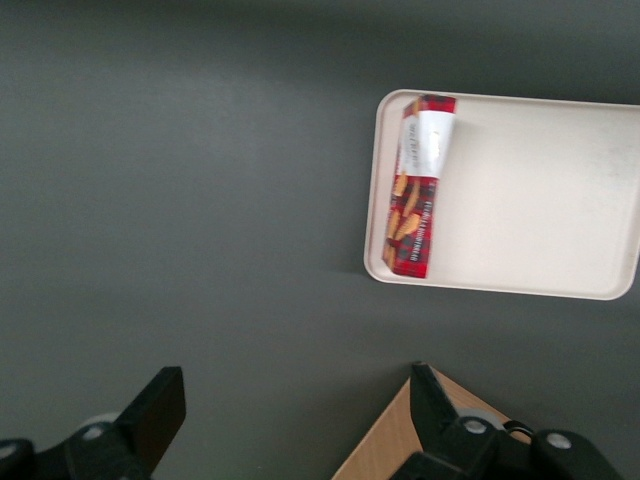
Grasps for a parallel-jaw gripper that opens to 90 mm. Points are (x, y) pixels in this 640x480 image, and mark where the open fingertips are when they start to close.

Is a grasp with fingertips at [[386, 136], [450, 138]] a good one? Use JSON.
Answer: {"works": false, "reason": "off_balance"}

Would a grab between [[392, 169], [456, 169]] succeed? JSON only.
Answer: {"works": true}

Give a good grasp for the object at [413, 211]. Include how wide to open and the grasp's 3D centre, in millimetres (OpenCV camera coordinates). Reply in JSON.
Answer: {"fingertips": [[393, 167], [452, 182]], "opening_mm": 74, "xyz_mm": [121, -85, 470]}

